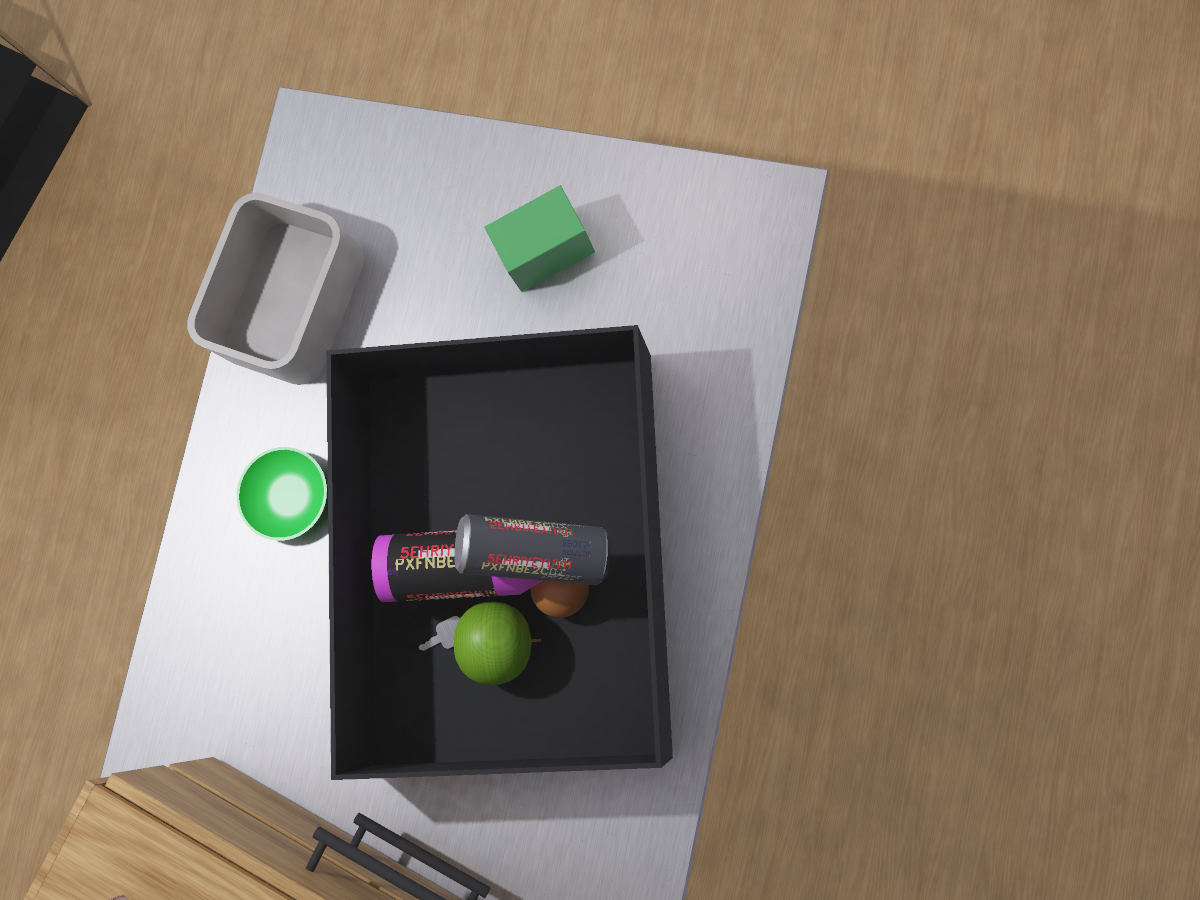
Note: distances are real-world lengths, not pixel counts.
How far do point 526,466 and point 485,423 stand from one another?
6.3 centimetres

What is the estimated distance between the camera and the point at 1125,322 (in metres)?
2.123

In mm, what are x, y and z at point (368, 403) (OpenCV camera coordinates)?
(-240, -48, 1349)

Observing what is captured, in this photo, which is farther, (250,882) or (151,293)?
(151,293)

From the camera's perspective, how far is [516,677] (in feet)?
4.216

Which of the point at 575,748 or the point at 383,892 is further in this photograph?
the point at 575,748

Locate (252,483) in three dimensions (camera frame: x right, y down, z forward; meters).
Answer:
(-0.360, 0.035, 1.346)

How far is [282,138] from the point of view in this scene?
1419mm

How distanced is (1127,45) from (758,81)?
620 mm

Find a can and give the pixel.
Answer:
[531,550]

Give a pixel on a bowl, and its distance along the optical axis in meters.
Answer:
(281,493), 1.349 meters

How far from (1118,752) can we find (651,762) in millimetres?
1175

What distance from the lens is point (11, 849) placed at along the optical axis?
88.32 inches

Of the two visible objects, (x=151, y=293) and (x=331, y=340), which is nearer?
(x=331, y=340)

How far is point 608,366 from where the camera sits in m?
1.323

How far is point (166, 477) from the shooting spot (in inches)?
91.10

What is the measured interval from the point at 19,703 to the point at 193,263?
2.750ft

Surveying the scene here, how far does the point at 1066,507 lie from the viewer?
6.855 feet

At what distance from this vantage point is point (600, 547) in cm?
116.5
